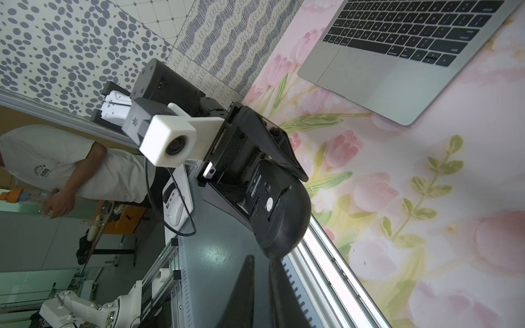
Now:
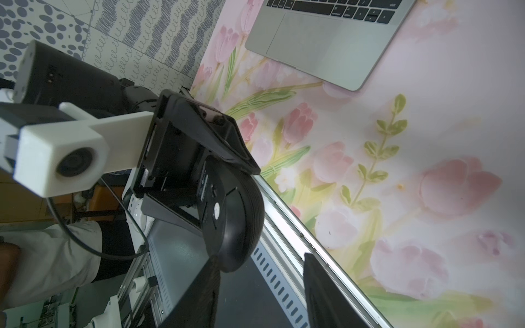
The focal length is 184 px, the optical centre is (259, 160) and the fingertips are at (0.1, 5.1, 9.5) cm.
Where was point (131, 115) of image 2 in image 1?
[210, 118]
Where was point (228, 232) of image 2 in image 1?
[283, 222]
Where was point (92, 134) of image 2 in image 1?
[190, 127]
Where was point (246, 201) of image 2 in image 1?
[298, 200]
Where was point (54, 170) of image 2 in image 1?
[166, 148]
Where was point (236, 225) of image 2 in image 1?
[290, 217]
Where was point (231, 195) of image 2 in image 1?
[286, 192]
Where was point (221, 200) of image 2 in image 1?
[276, 195]
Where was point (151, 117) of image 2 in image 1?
[222, 122]
